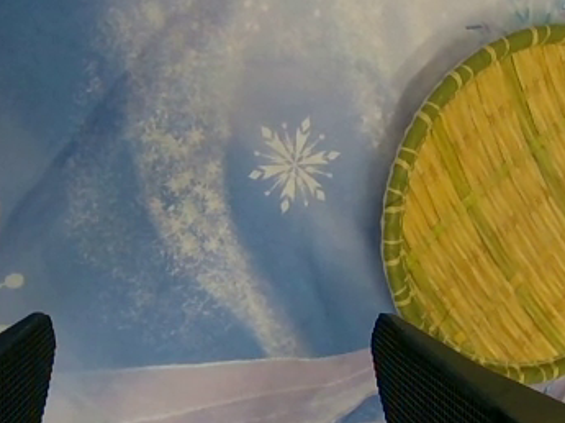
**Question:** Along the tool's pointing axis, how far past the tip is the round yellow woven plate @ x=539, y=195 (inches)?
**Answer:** 5.8

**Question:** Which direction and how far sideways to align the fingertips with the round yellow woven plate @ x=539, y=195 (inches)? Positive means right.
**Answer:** +6.4

